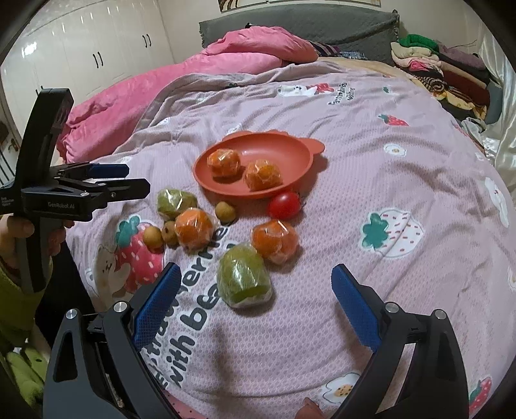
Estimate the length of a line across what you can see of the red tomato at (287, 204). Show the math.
Real size ~ 3.3 cm
Endpoints: (267, 210), (300, 202)
Size in pixels = sqrt((300 - 267)**2 + (210 - 202)**2) = 34 px
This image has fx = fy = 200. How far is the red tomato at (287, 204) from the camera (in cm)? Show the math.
Depth = focal length * real size / size in pixels = 200 * 3.3 / 34 = 19.4 cm
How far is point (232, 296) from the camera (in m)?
0.134
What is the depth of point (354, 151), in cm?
23.4
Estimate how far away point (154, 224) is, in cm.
22.4
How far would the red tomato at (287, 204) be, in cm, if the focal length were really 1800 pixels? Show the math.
Depth = focal length * real size / size in pixels = 1800 * 3.3 / 34 = 174.7 cm
